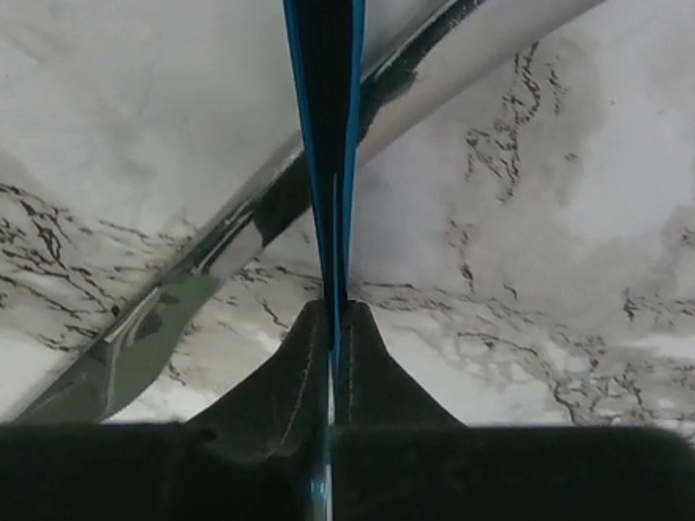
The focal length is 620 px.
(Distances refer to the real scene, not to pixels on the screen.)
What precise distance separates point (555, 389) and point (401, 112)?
0.130m

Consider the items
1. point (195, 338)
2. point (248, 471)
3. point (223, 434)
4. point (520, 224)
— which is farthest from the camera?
point (195, 338)

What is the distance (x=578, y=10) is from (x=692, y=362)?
0.147 metres

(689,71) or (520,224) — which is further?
(520,224)

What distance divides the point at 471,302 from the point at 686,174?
0.194 feet

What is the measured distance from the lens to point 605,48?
10.7 centimetres

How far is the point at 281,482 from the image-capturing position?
7.1 cm

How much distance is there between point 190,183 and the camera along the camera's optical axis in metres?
0.122

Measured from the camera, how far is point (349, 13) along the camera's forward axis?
0.094 m

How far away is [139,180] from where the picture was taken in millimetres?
120

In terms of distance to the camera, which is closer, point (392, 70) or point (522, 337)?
point (392, 70)

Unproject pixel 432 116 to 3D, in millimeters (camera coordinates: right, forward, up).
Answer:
(16, 115, 27)

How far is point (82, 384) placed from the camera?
164 millimetres

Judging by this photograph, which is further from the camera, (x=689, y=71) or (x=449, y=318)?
(x=449, y=318)

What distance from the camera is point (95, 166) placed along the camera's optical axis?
11.7 cm

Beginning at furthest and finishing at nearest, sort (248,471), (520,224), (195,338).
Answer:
(195,338) → (520,224) → (248,471)

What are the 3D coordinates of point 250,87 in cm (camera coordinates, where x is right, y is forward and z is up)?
(-1.7, 10.7, 3.0)

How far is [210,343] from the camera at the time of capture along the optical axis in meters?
0.164

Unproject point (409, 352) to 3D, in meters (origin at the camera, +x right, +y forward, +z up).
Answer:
(0.018, 0.177, -0.026)

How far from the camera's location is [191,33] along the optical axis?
0.098 metres

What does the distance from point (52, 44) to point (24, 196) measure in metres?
0.035

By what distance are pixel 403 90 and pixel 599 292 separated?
0.296 feet

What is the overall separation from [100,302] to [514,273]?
3.93 inches
